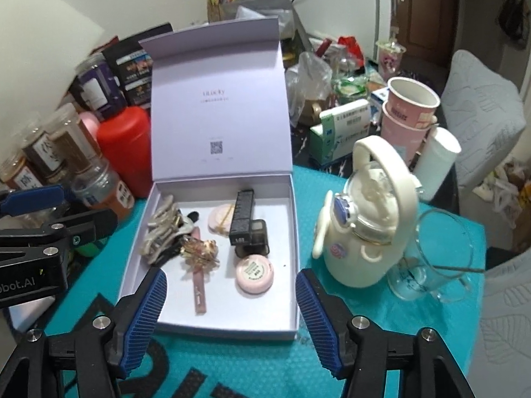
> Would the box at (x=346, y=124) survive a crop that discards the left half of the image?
yes
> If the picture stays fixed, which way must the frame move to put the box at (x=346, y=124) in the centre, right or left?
right
